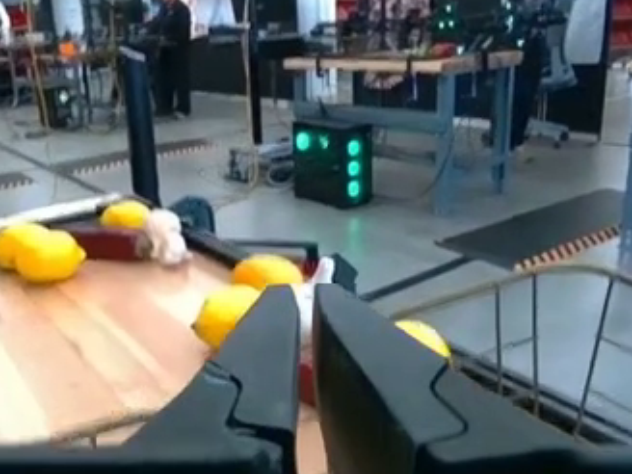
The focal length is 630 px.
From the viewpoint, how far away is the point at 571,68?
181.75 inches

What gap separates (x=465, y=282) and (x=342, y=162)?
48.11 inches

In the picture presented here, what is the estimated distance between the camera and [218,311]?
0.494 m

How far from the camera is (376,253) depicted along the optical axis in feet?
10.133

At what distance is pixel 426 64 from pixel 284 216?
1.130 m

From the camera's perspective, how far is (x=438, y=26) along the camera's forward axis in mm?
3648

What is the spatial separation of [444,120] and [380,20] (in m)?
0.825

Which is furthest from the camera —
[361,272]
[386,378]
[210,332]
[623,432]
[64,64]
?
[64,64]

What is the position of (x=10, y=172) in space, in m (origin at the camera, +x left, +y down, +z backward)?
(2.124, -0.448, -4.109)

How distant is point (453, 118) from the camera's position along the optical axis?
3.506 m

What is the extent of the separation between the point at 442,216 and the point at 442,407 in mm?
3566

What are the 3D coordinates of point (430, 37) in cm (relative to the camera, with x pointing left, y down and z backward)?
(-65.2, -115.9, -369.8)

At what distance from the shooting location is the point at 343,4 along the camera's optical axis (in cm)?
501.0

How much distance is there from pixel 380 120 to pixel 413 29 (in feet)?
1.909

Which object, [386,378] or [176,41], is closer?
[386,378]

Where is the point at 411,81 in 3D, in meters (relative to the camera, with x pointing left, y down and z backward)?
(-0.532, -0.890, -3.647)

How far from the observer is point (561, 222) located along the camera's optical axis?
3.426m

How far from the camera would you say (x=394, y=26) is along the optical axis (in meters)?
3.823

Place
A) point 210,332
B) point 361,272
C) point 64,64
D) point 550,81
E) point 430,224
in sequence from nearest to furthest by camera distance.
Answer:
1. point 210,332
2. point 361,272
3. point 430,224
4. point 550,81
5. point 64,64

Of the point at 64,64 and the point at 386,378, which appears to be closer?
the point at 386,378

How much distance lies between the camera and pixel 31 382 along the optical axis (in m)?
0.461

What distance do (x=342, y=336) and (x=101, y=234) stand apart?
65.9 centimetres

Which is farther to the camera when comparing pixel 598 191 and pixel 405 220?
pixel 598 191
